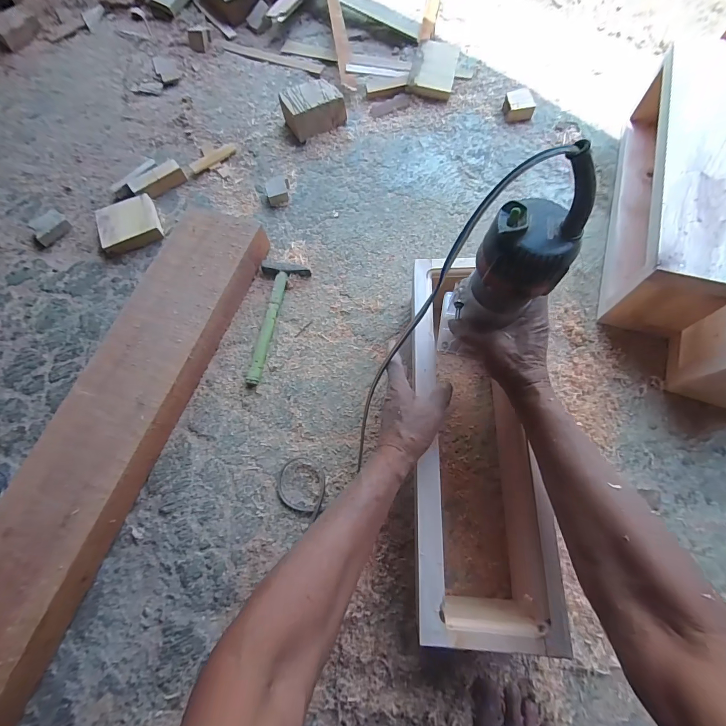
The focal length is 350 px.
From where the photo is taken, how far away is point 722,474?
49.7cm

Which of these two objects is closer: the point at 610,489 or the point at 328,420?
the point at 610,489

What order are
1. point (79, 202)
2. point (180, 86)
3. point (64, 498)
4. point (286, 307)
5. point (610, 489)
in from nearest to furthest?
point (610, 489) < point (64, 498) < point (286, 307) < point (79, 202) < point (180, 86)

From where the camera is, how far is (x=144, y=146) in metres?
0.826

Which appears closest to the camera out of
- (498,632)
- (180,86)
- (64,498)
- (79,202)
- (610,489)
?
(610,489)

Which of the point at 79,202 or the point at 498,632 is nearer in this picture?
the point at 498,632

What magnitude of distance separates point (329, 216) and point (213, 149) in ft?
1.133

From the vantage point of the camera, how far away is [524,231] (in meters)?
0.284

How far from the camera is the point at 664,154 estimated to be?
0.517 m

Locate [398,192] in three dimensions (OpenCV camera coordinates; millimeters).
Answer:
(74, -350, 721)

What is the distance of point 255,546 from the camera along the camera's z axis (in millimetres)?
509

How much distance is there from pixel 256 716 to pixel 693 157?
2.615 ft

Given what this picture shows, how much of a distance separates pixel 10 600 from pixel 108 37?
1.321 meters

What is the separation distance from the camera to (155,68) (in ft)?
2.988

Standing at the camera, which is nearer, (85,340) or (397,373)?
(397,373)

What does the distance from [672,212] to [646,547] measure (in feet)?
1.446

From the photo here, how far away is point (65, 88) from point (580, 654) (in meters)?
1.584

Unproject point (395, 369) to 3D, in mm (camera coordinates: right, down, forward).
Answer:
(42, 9, 457)

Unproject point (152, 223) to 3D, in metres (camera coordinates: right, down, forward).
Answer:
(-0.432, -0.286, 0.721)

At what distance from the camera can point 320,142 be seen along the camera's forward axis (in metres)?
0.784

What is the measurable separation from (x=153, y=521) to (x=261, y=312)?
0.376 m

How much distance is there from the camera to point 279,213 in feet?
2.386

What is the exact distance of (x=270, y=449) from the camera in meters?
0.559
